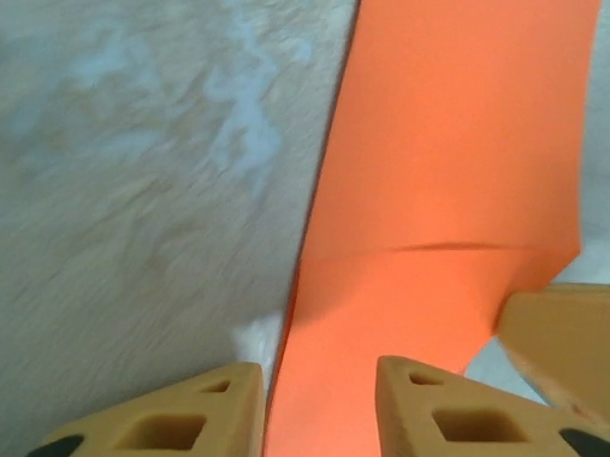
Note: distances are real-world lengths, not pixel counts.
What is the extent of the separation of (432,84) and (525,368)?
8.9 centimetres

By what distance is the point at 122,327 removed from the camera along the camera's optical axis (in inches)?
2.98

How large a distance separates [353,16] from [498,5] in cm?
5.1

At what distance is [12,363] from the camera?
0.218ft

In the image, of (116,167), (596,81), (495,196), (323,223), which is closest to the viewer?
(116,167)

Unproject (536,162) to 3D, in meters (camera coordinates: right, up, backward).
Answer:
(0.077, 0.022, -0.153)

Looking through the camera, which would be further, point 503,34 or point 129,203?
point 503,34

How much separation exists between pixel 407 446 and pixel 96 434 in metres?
0.04

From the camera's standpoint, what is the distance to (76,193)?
0.06 m

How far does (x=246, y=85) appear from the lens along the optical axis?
75 mm

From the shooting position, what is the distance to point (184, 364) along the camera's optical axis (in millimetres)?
87

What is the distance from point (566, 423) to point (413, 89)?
70 mm

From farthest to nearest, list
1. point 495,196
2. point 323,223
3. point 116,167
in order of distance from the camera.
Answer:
point 495,196 → point 323,223 → point 116,167

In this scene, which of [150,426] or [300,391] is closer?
[150,426]

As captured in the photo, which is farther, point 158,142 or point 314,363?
point 314,363

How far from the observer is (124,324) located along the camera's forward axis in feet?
0.25

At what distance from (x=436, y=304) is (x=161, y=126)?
3.92 inches

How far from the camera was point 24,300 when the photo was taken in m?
0.06

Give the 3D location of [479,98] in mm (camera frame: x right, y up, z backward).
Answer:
(45, 34, -120)

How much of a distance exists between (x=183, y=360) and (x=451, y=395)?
4.7 centimetres

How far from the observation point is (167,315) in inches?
3.18

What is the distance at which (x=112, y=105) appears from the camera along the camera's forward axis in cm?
6.3

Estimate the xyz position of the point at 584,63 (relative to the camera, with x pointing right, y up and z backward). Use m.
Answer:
(0.095, 0.056, -0.154)
